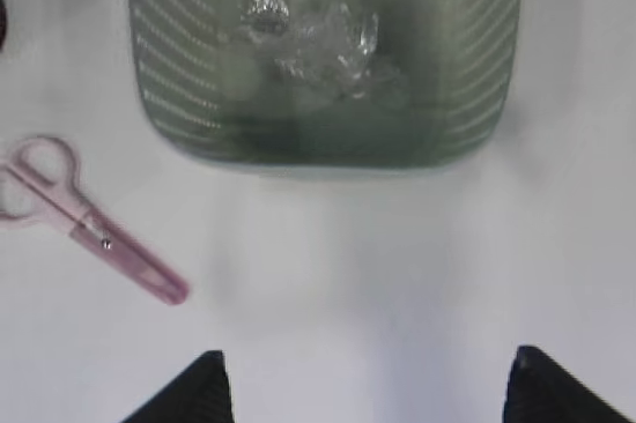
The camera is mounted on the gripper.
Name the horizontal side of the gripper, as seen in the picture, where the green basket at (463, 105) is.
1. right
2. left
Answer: 1.
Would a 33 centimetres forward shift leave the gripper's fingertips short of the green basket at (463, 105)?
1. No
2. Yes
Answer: 1.
